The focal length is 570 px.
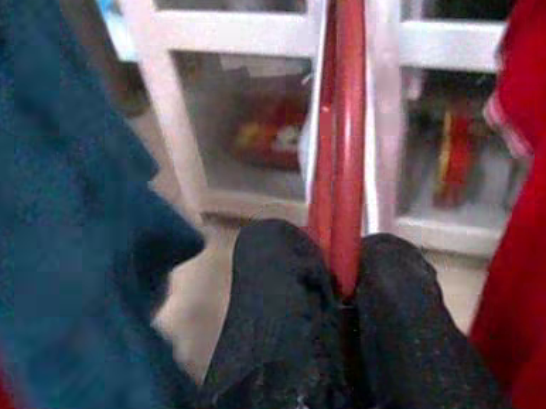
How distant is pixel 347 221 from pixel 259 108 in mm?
1079

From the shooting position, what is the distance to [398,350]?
67mm

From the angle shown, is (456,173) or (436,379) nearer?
(436,379)

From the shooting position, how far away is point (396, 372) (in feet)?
0.213

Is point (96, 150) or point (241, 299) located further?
point (96, 150)

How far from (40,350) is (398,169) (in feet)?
2.297

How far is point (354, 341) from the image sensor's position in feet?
0.250

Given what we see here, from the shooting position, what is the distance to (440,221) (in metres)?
0.992

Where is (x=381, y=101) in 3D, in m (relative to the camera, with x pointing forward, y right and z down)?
(0.838, 0.159, -0.151)

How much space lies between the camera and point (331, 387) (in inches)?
2.47

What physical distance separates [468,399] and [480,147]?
0.969 metres

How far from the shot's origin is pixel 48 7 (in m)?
0.362

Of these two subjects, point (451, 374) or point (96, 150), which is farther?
point (96, 150)

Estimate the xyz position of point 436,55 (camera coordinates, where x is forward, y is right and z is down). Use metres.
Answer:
(0.778, 0.223, -0.203)

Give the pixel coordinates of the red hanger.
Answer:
(340, 91)

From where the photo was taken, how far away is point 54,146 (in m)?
0.349

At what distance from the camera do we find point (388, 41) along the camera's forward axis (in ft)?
2.533
